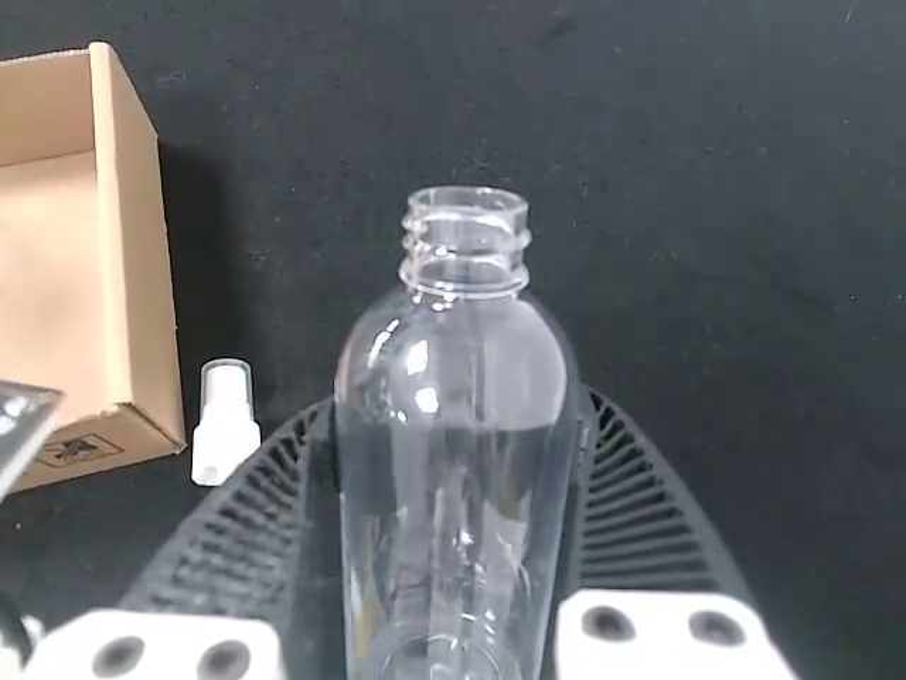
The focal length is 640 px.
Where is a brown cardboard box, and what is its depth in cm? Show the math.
Pixel: (87, 291)
Edge pixels: (60, 53), (98, 471)
Size in the image = √((98 - 60)² + (471 - 53)²) = 420 px
Physical size ≈ 15.8 cm
Distance = focal length · physical size / size in the image = 640 · 15.8 / 420 = 24.1 cm
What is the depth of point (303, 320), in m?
0.258
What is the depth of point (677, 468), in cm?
23.1
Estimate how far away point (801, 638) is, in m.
0.207
